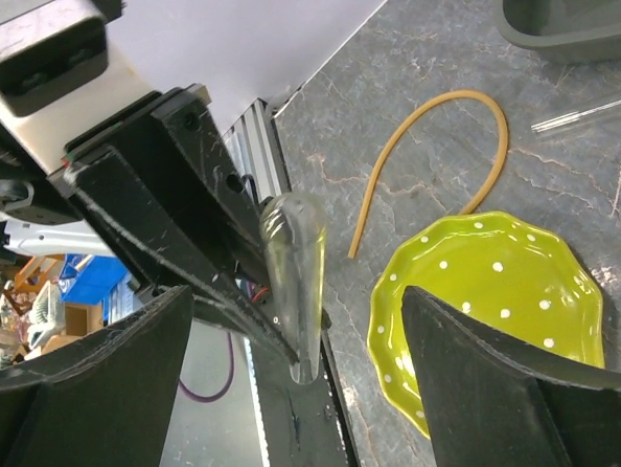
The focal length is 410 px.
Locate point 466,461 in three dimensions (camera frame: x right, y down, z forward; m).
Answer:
(0.034, 0.050, 0.089)

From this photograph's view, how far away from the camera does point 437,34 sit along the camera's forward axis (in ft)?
1.55

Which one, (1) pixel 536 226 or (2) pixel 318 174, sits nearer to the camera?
(1) pixel 536 226

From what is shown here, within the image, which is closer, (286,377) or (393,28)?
(286,377)

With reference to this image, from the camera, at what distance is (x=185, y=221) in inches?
7.63

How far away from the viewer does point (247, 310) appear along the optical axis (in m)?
0.18

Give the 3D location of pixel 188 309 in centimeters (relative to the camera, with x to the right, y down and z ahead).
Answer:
(-4.1, 2.6, 13.8)

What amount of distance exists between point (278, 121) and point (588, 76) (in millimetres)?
419

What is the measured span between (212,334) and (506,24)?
1.752 feet

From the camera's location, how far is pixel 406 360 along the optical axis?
0.38 m

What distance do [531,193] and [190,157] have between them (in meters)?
0.30

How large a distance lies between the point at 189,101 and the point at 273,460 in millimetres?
438

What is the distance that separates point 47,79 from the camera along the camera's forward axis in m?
0.14

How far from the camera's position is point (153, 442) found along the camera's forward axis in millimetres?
103

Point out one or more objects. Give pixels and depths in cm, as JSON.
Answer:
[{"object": "amber hose", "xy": [502, 141], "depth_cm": 37.9}]

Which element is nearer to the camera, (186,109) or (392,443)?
(186,109)

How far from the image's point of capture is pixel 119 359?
85mm

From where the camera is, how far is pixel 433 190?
1.383ft
